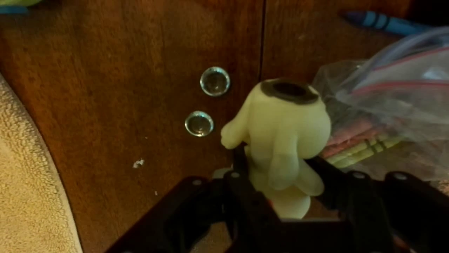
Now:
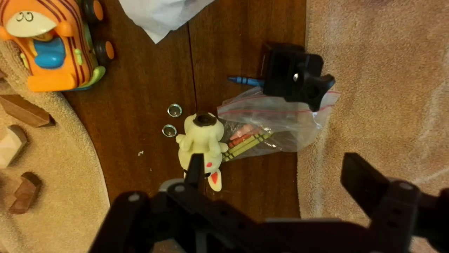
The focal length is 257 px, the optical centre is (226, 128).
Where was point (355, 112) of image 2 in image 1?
out of view
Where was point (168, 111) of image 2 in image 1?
[201, 82]
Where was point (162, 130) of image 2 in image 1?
[185, 123]
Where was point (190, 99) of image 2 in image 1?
[249, 59]
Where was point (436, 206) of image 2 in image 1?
on the gripper
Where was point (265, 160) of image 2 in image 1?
hidden
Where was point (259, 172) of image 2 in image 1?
hidden
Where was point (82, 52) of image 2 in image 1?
out of view
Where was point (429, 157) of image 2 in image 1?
out of view
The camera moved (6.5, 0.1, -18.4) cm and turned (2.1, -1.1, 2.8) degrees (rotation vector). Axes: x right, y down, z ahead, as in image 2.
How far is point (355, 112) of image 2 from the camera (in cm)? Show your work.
Match in image 1: out of view, so can't triangulate
Depth by eye ≈ 35.3 cm
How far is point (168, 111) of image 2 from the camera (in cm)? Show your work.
Match in image 1: (201, 82)
Lens distortion: small
Corrected for the turn = (201, 82) rotated by (-2.1, 1.1, -2.8) degrees = (204, 93)
Parallax in x = 204 - 168 = 36 px
Pixels from centre = 204 - 226 = -22 px
Depth = (focal length · move right - pixels from centre · move ahead) / parallax = (257 · 6.5 - (-22) · (-18.4)) / 36 = (1670.5 - 404.8) / 36 = 1265.7 / 36 = 35.2 cm
